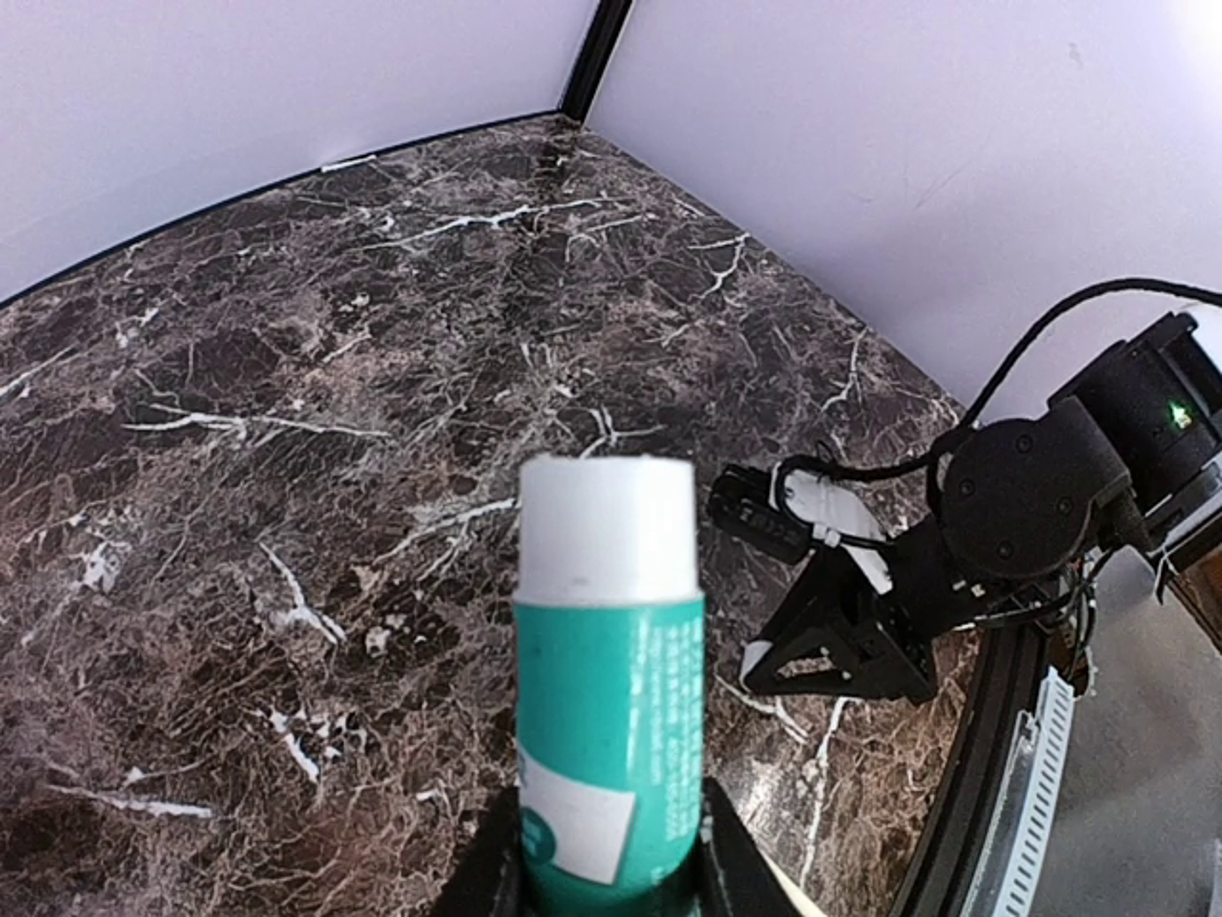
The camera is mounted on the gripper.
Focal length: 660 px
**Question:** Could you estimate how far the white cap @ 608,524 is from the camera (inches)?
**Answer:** Roughly 2.9 inches.

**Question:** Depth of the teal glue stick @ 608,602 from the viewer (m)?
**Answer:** Roughly 0.071 metres.

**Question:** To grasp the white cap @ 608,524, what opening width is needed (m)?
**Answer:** Roughly 0.020 metres.

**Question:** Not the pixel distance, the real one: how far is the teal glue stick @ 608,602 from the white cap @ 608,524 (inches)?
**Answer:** Roughly 0.3 inches.

